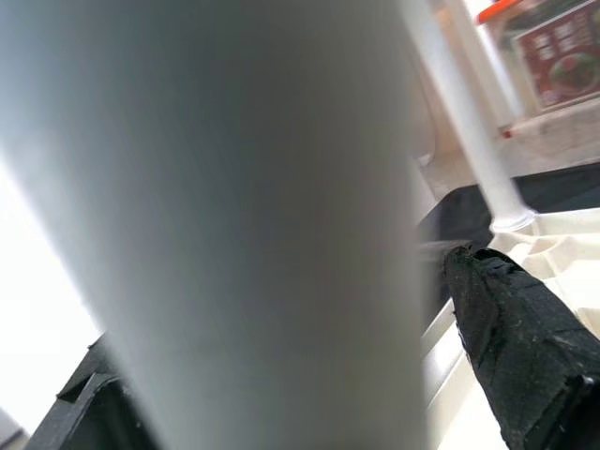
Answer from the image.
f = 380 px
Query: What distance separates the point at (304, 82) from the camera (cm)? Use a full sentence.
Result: Measured from the camera, the point at (304, 82) is 6.1 cm away.
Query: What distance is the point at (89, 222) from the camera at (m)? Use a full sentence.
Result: The point at (89, 222) is at a depth of 0.105 m.
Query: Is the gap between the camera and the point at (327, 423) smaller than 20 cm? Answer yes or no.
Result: Yes.
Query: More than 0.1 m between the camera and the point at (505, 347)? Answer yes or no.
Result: No.
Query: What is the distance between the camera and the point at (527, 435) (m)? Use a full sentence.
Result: The z-distance from the camera to the point at (527, 435) is 0.068 m.
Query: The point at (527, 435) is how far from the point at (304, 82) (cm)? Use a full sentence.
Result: Measured in 3D, the distance from the point at (304, 82) to the point at (527, 435) is 7.4 cm.
